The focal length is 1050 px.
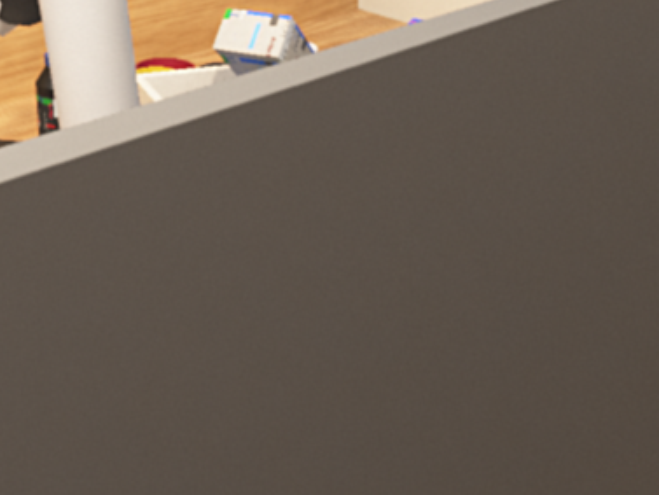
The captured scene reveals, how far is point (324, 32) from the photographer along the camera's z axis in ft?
6.61

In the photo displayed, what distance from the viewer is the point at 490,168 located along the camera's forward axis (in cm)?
50.8

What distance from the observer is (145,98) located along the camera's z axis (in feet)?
4.46

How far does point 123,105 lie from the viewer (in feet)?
3.04

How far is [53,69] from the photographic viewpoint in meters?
0.92

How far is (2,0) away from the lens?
3.257 feet

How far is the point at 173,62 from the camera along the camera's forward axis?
160.0 cm
